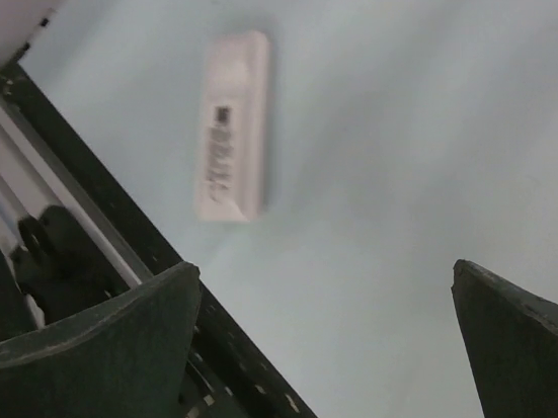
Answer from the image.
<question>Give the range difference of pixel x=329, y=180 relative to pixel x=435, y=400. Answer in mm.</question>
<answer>47 mm.</answer>
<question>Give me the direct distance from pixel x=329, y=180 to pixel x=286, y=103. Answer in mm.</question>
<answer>65 mm.</answer>
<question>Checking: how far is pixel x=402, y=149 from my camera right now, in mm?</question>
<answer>267 mm.</answer>
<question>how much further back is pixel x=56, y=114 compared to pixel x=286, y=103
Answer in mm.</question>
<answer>93 mm.</answer>
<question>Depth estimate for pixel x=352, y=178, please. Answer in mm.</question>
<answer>278 mm.</answer>
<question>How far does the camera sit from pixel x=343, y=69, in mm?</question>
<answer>292 mm.</answer>
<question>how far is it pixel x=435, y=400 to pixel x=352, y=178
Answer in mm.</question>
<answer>142 mm.</answer>
